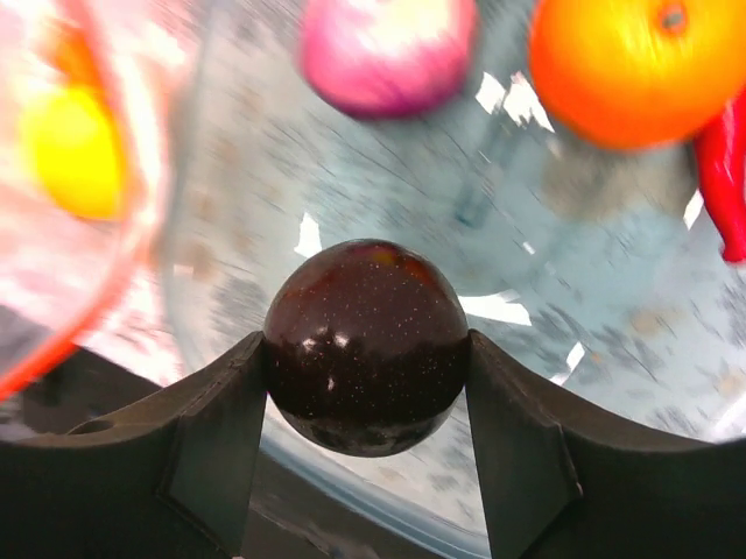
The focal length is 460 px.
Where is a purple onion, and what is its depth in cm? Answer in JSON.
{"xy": [385, 48], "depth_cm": 17.5}
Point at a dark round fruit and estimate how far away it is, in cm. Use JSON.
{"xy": [367, 308], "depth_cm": 12.0}
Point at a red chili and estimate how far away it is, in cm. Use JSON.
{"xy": [725, 175], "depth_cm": 17.6}
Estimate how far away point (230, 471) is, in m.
0.102
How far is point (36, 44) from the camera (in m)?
0.330
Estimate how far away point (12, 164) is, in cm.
37.1
